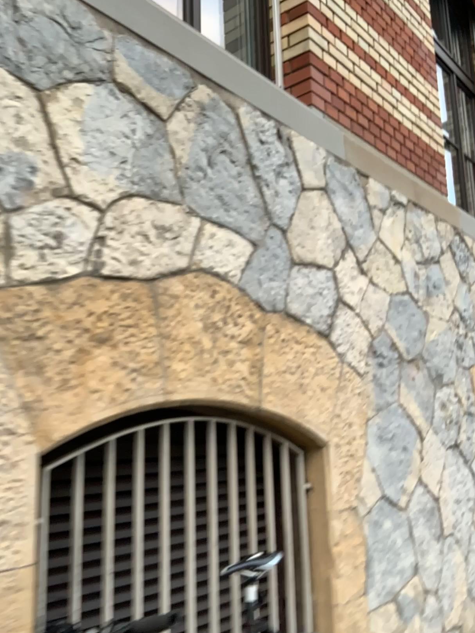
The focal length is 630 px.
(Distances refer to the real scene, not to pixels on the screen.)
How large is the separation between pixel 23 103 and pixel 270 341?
1.17 metres

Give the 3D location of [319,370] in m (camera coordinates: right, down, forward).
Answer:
(0.33, 0.22, 2.56)

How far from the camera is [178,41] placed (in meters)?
2.22

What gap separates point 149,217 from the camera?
1972 mm

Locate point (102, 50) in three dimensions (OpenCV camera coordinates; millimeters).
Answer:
(-413, -814, 1907)

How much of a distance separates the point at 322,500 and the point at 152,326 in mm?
1074

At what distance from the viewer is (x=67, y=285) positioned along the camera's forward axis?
5.60 ft

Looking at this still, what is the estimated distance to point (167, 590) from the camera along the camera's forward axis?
2.02 meters

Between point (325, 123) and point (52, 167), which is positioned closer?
point (52, 167)

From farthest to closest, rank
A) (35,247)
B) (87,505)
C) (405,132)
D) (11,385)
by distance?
(405,132)
(87,505)
(35,247)
(11,385)

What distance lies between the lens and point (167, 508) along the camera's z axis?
2020 mm

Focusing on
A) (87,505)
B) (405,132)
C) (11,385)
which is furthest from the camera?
(405,132)

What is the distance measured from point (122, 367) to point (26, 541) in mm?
525

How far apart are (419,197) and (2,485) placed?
2.87 meters

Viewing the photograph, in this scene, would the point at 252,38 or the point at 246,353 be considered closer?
the point at 246,353

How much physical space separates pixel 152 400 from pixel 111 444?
0.22 meters

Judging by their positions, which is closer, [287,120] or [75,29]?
[75,29]

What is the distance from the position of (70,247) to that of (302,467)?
1.29 m

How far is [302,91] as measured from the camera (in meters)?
3.22

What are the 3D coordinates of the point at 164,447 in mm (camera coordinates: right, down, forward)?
(-229, 407, 1971)

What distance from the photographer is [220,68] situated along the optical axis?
2.39 metres

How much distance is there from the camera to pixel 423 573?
3058mm

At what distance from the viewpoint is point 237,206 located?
2.33 m
